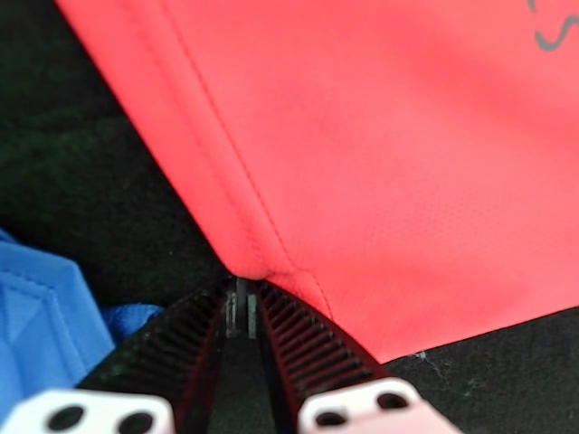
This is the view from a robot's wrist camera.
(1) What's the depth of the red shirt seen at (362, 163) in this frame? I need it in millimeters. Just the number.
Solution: 113
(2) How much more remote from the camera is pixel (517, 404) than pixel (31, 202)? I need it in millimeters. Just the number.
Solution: 83
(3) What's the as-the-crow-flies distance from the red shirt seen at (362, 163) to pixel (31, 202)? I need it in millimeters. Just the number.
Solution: 90
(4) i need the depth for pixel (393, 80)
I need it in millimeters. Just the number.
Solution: 106
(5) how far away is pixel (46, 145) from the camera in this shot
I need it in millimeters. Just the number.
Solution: 106
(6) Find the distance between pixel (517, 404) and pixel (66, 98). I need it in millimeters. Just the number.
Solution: 222
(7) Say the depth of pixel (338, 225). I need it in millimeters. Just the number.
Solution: 120
